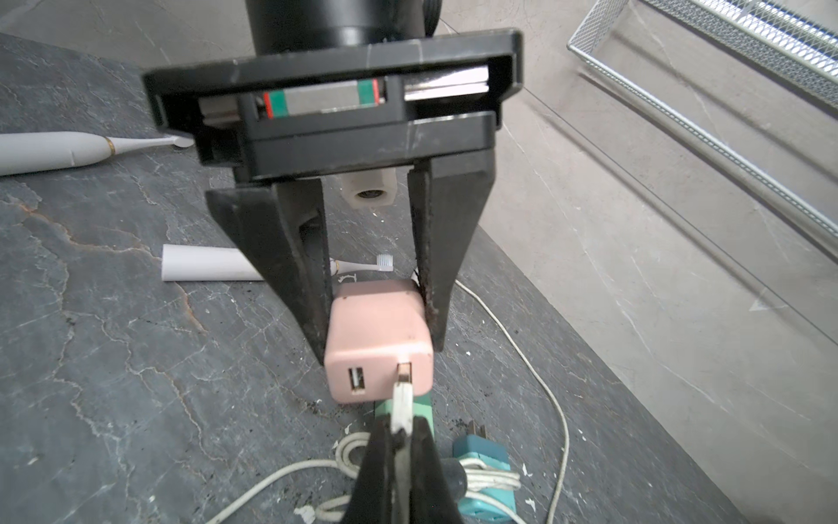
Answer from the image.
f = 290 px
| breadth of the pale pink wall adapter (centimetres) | 4 |
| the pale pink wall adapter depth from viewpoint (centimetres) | 11 |
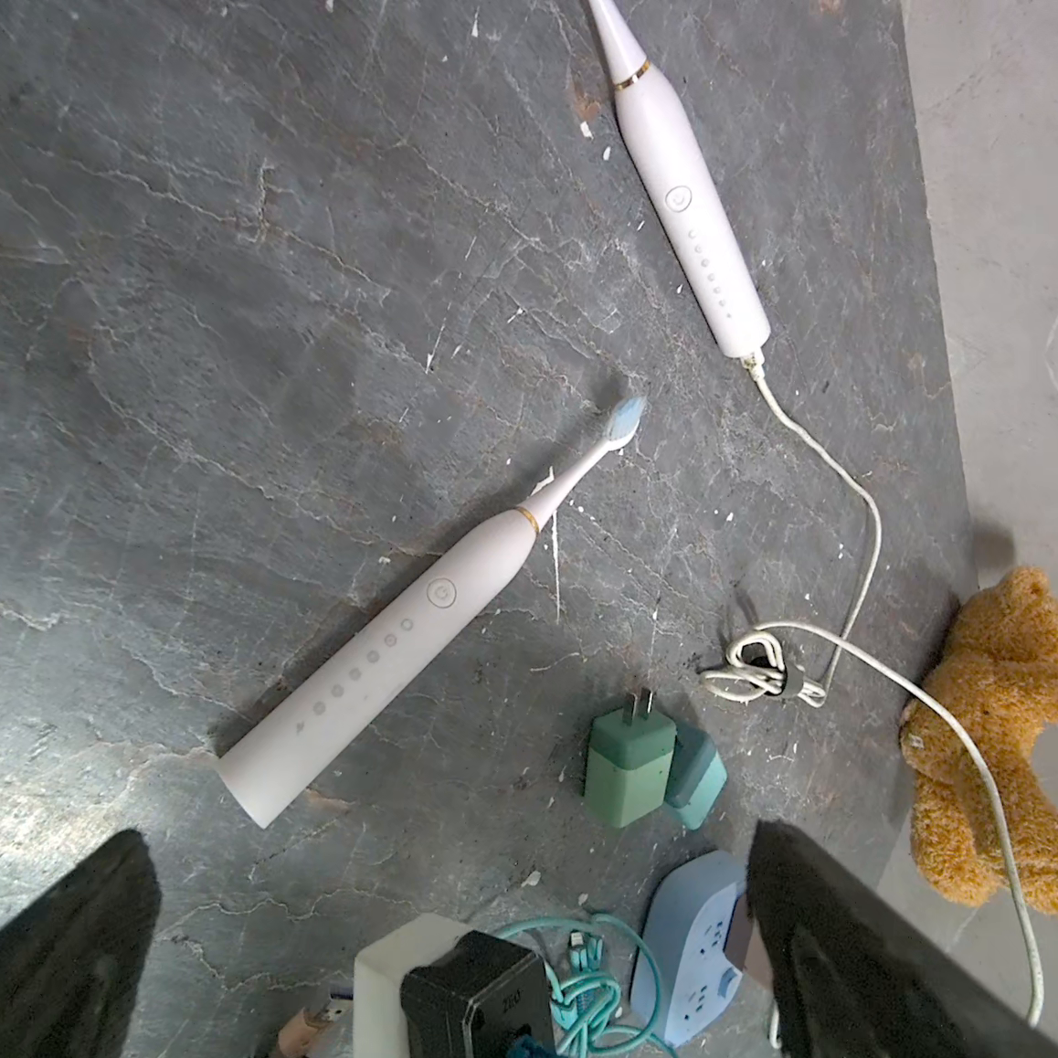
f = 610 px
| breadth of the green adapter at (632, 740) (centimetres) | 4 |
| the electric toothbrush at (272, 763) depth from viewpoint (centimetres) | 19 |
